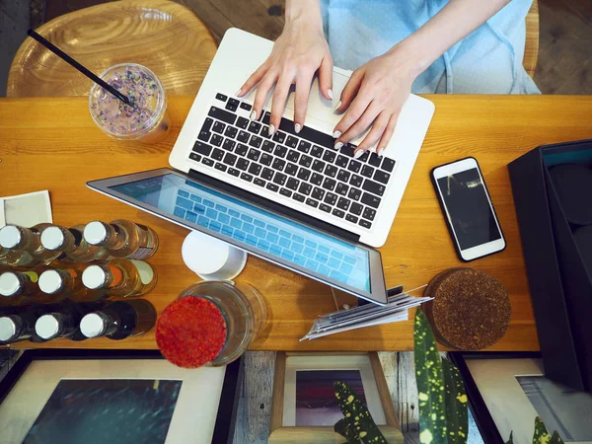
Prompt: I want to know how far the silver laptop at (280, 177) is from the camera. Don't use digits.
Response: Sixty centimetres

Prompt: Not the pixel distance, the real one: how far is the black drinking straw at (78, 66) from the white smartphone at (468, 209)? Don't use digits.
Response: Fifty-four centimetres

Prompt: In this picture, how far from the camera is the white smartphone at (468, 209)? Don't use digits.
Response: Sixty-two centimetres

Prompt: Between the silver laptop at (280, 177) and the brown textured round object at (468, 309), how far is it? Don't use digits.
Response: Thirty centimetres

